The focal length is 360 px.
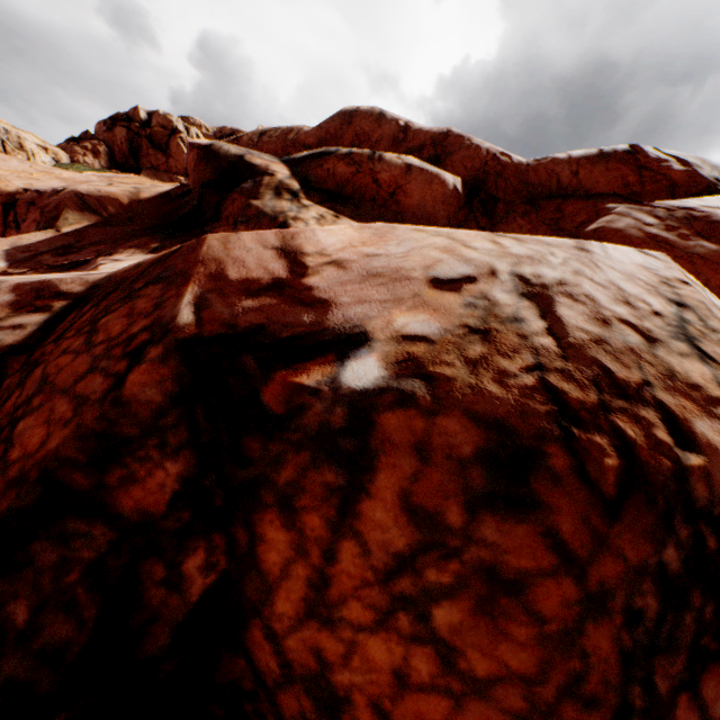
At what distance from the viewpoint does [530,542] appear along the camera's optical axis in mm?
2369

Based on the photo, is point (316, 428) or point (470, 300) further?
point (470, 300)

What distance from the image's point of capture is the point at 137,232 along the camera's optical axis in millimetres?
13711

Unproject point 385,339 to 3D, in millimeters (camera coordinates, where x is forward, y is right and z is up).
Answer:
(3215, 226, 186)

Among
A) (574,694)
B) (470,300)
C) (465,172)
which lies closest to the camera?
(574,694)

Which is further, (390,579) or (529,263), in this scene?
(529,263)

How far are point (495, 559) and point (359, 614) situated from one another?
117 cm

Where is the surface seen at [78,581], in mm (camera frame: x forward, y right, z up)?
(3016, -2361, -1852)

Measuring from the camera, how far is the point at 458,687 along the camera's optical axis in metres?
2.53

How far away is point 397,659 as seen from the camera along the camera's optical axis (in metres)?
2.69

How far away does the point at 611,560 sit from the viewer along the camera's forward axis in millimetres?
2338

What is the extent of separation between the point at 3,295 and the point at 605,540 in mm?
7851

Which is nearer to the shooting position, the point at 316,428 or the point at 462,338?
the point at 316,428

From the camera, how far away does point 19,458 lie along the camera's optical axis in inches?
126

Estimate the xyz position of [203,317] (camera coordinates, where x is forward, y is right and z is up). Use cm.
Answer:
(339, -148, 40)

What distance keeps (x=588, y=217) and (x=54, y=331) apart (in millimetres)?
15414

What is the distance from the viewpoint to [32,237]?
12.4 meters

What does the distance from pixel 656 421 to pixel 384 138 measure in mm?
17513

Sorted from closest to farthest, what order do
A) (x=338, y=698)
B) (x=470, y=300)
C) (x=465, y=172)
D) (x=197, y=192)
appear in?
(x=338, y=698)
(x=470, y=300)
(x=197, y=192)
(x=465, y=172)

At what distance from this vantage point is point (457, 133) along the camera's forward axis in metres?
16.2

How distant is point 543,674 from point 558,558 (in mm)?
756

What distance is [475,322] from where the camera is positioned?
3.44 meters

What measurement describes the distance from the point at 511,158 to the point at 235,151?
11485mm
